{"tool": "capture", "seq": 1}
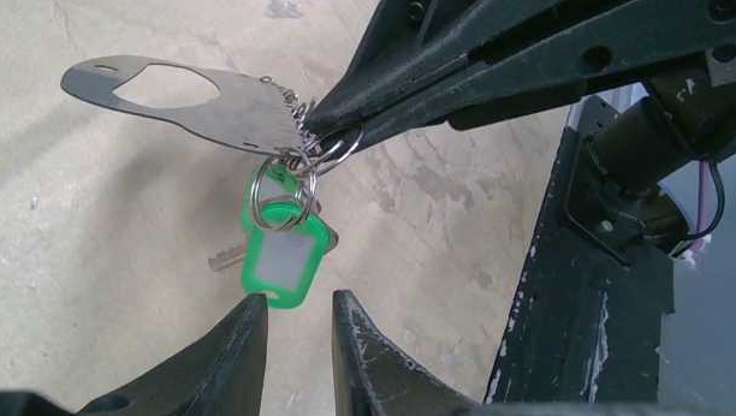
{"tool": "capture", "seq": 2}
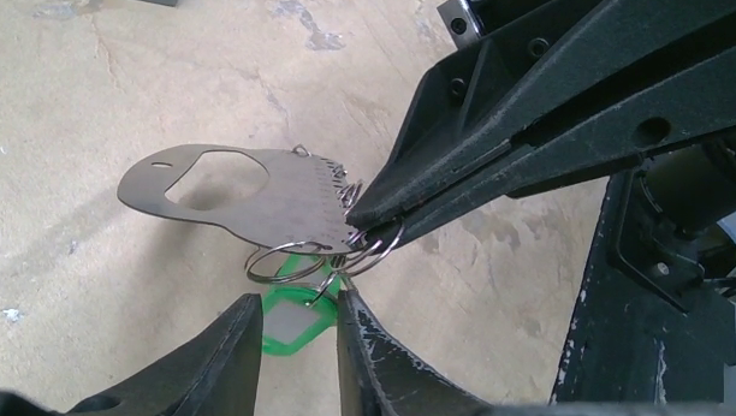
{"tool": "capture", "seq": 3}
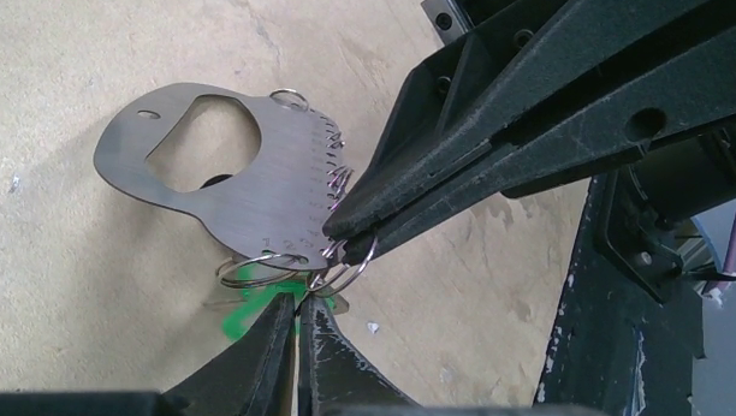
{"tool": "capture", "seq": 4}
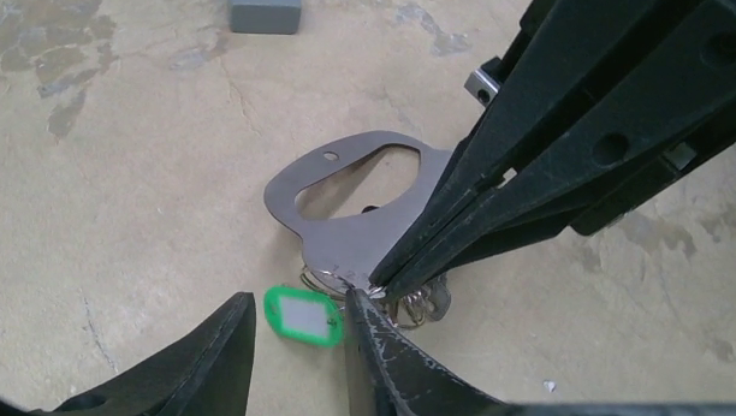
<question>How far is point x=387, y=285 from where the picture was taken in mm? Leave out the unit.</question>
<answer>171</answer>
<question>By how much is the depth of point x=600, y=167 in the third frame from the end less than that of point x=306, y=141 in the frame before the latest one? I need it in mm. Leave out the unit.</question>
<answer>52</answer>
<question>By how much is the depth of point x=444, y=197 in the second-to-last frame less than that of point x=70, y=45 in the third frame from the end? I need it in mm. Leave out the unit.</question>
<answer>141</answer>
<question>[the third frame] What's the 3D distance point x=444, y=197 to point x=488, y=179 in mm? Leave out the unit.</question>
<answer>12</answer>
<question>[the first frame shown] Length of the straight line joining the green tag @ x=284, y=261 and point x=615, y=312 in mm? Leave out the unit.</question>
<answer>302</answer>
